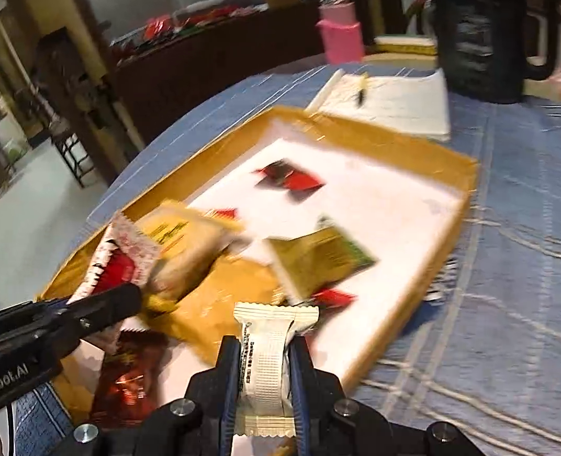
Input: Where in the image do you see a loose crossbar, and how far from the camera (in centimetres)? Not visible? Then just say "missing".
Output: missing
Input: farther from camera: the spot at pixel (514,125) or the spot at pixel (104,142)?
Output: the spot at pixel (104,142)
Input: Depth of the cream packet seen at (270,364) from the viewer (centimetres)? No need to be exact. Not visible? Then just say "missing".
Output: 11cm
